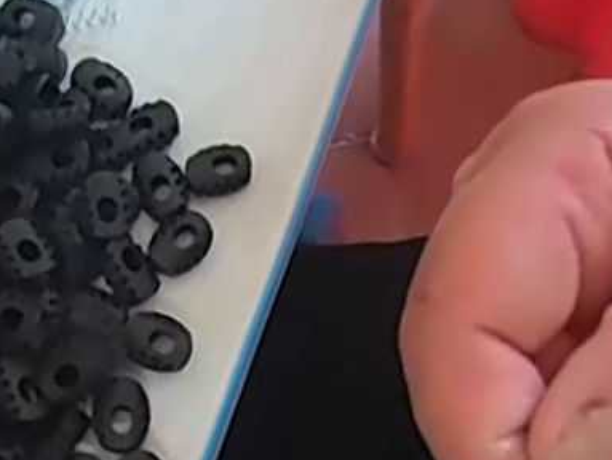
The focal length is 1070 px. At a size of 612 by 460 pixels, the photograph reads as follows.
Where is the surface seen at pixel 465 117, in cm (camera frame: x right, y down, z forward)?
(20.7, -14.7, 140.5)

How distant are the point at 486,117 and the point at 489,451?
4.203 feet

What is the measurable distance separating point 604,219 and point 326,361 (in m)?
0.343

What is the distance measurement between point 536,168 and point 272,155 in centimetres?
19.1

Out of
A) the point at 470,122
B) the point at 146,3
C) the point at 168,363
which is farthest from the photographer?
the point at 470,122

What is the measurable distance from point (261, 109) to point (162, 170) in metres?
0.042

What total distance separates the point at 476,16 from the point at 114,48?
1.081 m

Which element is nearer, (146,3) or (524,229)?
(524,229)

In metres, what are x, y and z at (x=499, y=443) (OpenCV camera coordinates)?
(0.028, 0.031, 0.163)

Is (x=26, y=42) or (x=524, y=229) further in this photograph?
(x=26, y=42)

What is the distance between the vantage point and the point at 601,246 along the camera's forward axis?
6.76 inches

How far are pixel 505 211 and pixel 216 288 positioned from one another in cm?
18.4

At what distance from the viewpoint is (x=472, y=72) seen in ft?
4.595

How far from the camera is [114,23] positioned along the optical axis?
14.65 inches

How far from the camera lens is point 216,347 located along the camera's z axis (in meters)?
0.336

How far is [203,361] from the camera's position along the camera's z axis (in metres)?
0.334

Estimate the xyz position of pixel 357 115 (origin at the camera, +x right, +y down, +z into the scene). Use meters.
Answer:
(0.054, -0.121, 1.136)

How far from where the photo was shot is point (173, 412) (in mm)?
330

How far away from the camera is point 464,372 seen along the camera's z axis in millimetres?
165

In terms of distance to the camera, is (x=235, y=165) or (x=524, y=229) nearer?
(x=524, y=229)

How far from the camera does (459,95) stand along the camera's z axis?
55.14 inches

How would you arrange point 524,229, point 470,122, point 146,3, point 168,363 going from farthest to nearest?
point 470,122, point 146,3, point 168,363, point 524,229

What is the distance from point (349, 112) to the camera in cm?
112.6
